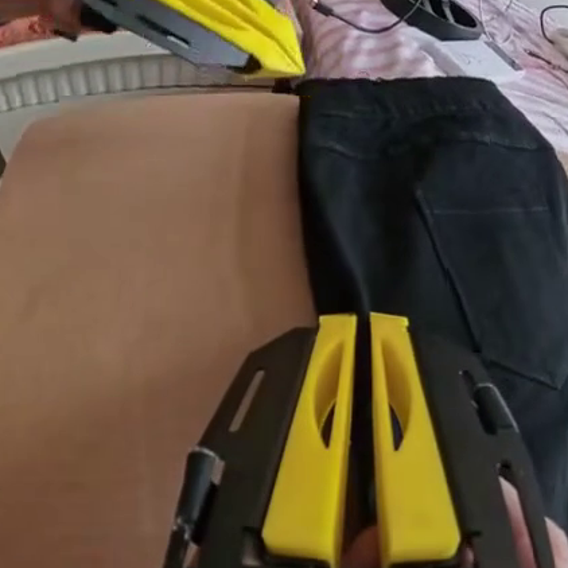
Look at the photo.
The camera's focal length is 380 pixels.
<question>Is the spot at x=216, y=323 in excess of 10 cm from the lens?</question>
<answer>Yes.</answer>
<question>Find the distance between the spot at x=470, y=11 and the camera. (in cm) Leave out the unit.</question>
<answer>62.2</answer>
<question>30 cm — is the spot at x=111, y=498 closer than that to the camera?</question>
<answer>Yes.</answer>
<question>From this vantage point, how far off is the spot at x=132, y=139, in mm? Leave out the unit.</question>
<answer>323</answer>
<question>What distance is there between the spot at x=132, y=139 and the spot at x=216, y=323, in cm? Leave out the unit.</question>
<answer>19.9</answer>
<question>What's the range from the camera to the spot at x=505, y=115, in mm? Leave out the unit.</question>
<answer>310</answer>
